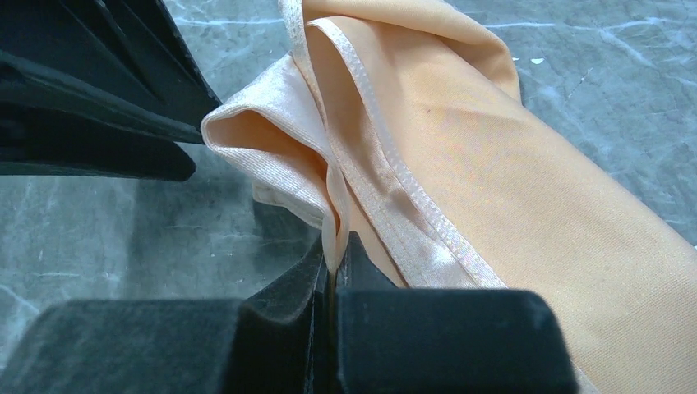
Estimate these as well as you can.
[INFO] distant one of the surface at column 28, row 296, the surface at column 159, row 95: The surface at column 28, row 296.
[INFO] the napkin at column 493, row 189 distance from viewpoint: 14.6 centimetres.
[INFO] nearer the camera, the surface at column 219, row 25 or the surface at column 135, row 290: The surface at column 135, row 290.
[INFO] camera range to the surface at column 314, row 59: 15.0 centimetres.
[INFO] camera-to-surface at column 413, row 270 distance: 14.2 centimetres.
